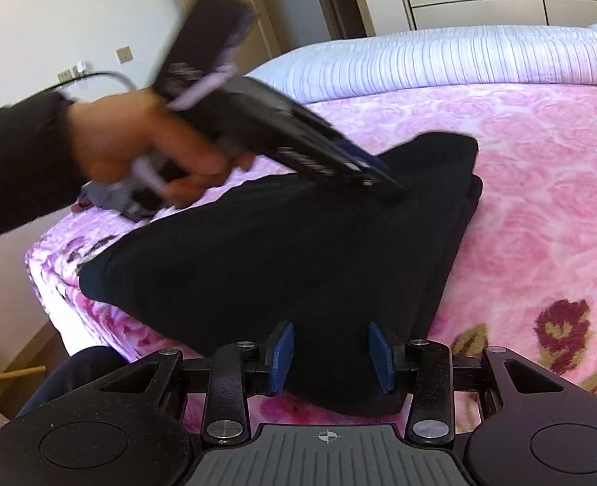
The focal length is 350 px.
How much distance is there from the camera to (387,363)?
0.096 m

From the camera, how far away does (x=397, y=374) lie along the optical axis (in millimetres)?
90

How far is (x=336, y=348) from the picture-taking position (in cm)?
15.4

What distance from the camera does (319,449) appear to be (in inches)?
2.06

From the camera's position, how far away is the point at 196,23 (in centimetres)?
14.4

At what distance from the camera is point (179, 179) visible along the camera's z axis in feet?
0.642

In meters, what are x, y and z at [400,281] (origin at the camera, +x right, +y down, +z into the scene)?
(0.051, 0.020, 0.171)

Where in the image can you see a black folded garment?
[282, 257]

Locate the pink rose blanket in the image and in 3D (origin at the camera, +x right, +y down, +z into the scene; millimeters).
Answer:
(563, 182), at (264, -62, 274)

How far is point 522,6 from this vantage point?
141.7cm

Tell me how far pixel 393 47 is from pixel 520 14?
156.4 cm

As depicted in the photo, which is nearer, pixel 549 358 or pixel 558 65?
pixel 549 358

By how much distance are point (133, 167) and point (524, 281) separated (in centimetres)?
25.8

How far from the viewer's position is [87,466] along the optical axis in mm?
41

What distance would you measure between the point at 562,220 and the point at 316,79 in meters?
0.838

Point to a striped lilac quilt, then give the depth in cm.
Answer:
[446, 55], 70.7 cm

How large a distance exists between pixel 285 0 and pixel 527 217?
3199 mm

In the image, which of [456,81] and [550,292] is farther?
[456,81]

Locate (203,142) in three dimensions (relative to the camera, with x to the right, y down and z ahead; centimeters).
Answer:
(-5.1, -5.4, 17.8)

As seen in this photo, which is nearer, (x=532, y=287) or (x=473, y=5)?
(x=532, y=287)
